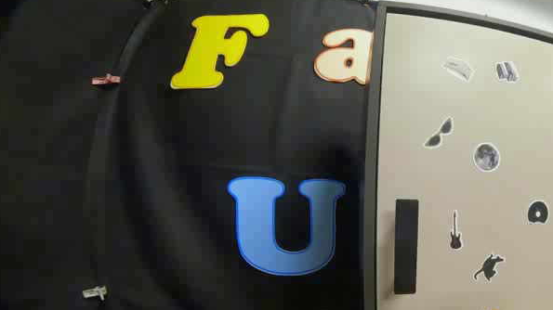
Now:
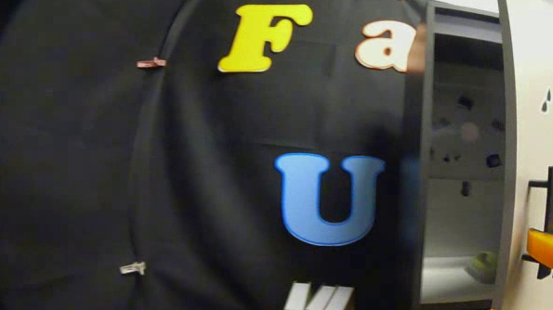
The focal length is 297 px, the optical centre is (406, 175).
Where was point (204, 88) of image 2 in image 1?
[158, 106]
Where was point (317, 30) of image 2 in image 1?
[273, 41]
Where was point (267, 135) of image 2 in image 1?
[219, 157]
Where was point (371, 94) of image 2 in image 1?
[330, 110]
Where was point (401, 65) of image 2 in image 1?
[362, 77]
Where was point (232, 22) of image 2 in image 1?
[187, 35]
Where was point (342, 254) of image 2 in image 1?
[300, 285]
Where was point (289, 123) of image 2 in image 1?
[243, 144]
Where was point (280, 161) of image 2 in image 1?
[232, 186]
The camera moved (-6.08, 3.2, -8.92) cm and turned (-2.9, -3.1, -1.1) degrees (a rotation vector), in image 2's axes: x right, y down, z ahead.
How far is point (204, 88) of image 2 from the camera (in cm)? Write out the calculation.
In image 1: (158, 106)
Lens distortion: too large to triangulate
Estimated depth ~ 75.9 cm
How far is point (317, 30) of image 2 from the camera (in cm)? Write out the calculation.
In image 1: (273, 41)
Lens distortion: too large to triangulate
Estimated depth ~ 89.4 cm
